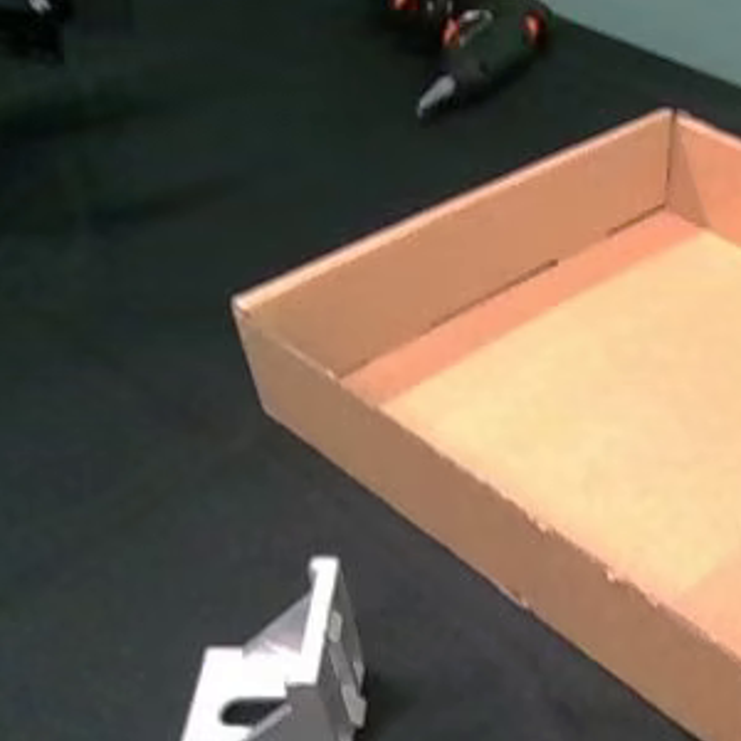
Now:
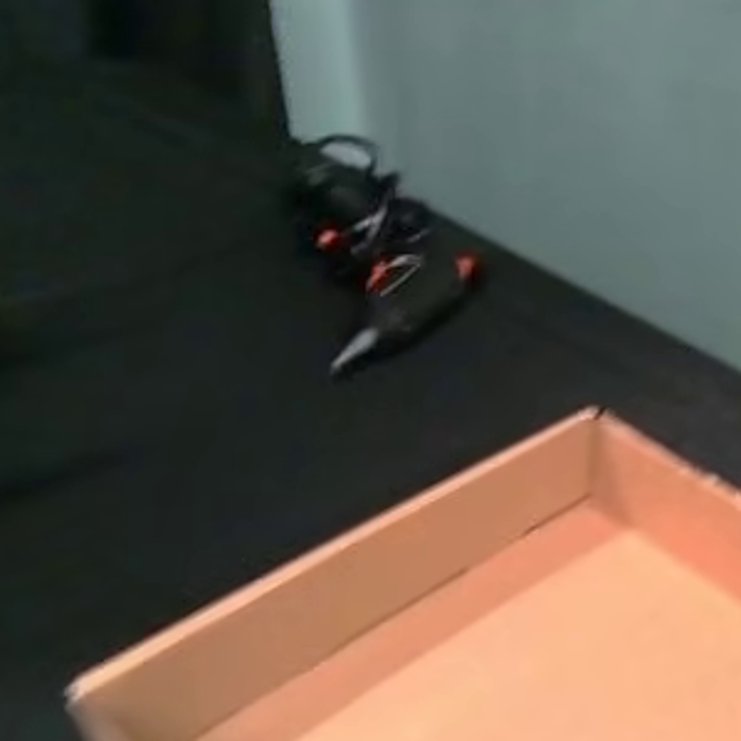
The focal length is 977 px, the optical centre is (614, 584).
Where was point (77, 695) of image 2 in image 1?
[244, 306]
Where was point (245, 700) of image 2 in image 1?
[374, 350]
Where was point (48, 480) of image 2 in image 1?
[173, 204]
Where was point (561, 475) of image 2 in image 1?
[642, 175]
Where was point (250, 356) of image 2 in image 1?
[340, 109]
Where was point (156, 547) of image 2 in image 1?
[278, 251]
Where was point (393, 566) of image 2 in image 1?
[497, 240]
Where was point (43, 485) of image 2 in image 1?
[170, 207]
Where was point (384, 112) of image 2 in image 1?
out of view
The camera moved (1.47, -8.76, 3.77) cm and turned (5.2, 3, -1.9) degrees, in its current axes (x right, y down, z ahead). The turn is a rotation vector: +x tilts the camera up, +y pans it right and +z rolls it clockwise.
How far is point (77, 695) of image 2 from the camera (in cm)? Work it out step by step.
Match in image 1: (244, 306)
Lens distortion: small
Corrected for the turn = (244, 306) rotated by (-5.2, -3, 1.9) degrees = (201, 382)
Shift in y = 382 − 695 = -313 px
Pixels from centre = 382 − 584 = -202 px
Depth = (focal length × move down − pixels from centre × move ahead) / shift = (977 × (-8.76) − (-202) × 3.77) / (-313) = (-8558.52 − (-761.54)) / (-313) = -7796.98 / (-313) = 24.9 cm
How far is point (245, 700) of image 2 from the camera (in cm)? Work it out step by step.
Match in image 1: (374, 350)
Lens distortion: small
Corrected for the turn = (374, 350) rotated by (-5.2, -3, 1.9) degrees = (330, 431)
Shift in y = 431 − 700 = -269 px
Pixels from centre = 431 − 584 = -153 px
Depth = (focal length × move down − pixels from centre × move ahead) / shift = (977 × (-8.76) − (-153) × 3.77) / (-269) = (-8558.52 − (-576.81)) / (-269) = -7981.71 / (-269) = 29.7 cm
